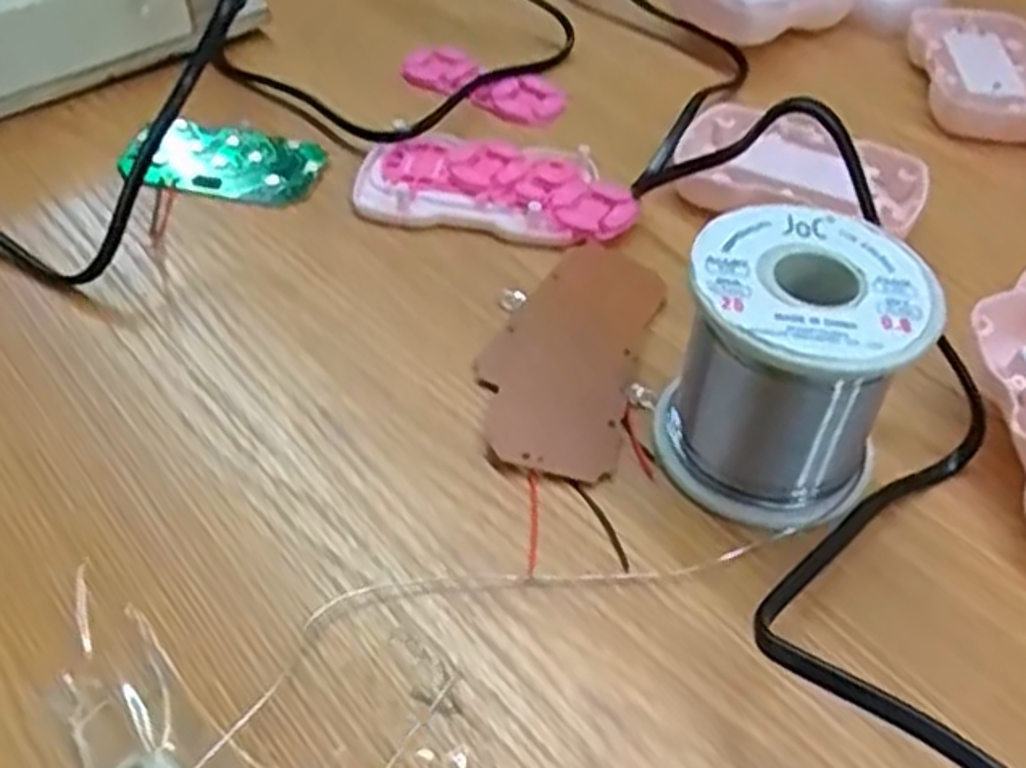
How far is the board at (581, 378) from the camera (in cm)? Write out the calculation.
Edges: (598, 244), (531, 471)
Physical size ≈ 7.5 cm
Size in pixels = √((598 - 531)² + (471 - 244)²) = 237 px
Focal length ≈ 1010 px
Depth = focal length · physical size / size in pixels = 1010 · 7.5 / 237 = 32.0 cm
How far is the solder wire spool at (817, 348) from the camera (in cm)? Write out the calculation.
Edges: (834, 210), (762, 527)
Physical size ≈ 8.8 cm
Size in pixels = √((834 - 762)² + (527 - 210)²) = 325 px
Depth = focal length · physical size / size in pixels = 1010 · 8.8 / 325 = 27.3 cm
